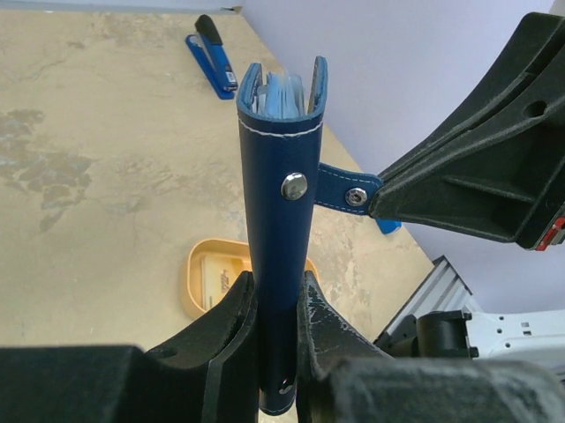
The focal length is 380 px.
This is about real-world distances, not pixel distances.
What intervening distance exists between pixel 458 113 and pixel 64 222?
435mm

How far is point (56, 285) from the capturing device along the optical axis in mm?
411

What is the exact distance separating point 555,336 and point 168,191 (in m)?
0.521

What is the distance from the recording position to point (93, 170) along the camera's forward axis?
1.632ft

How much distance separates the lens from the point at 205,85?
2.253 ft

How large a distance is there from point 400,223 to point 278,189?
0.683 metres

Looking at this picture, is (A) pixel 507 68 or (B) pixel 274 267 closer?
(B) pixel 274 267

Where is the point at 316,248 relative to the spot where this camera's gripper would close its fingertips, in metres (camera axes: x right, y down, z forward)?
(0.057, 0.034, 0.480)

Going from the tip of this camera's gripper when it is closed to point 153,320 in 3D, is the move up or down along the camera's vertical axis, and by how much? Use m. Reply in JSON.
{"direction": "down", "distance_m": 0.099}

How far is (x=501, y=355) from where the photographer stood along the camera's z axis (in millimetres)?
437

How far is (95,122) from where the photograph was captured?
53.5cm

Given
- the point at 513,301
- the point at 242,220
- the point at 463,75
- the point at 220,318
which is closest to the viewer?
the point at 220,318

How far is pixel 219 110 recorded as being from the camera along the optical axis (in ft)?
2.207

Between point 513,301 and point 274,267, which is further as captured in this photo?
point 513,301

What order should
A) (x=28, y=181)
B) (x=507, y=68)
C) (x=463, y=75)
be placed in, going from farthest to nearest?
(x=463, y=75) > (x=28, y=181) > (x=507, y=68)

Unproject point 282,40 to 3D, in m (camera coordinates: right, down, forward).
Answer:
(0.000, -0.386, 0.860)

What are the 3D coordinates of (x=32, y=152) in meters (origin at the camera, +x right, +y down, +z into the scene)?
(-0.302, -0.072, 0.470)

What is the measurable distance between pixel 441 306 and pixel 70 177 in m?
0.651

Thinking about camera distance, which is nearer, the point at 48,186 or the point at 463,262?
the point at 48,186

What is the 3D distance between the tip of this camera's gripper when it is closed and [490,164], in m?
0.109

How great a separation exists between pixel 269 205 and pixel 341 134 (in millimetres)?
780

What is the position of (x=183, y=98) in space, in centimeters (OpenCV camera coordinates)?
(-16.5, -19.0, 64.4)

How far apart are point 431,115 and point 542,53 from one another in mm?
572

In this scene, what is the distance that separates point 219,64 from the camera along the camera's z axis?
0.676 meters

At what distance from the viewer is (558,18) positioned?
6.36 inches

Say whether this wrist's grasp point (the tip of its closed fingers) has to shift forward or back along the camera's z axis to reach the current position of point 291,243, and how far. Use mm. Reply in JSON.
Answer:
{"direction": "back", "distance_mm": 54}

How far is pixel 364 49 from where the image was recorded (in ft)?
2.436
